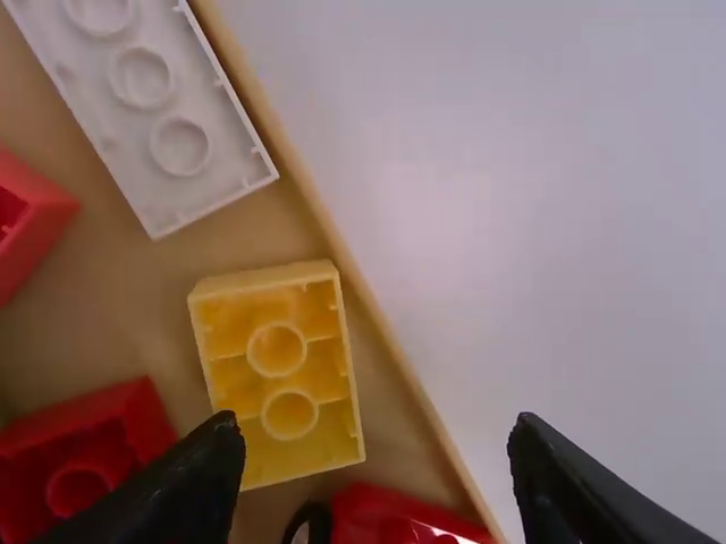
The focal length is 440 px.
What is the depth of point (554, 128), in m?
0.131
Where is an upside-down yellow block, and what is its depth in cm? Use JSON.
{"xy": [280, 368], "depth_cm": 10.3}
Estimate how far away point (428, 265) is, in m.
0.130
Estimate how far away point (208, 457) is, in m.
0.075
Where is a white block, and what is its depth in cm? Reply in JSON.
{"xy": [146, 115], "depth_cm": 9.6}
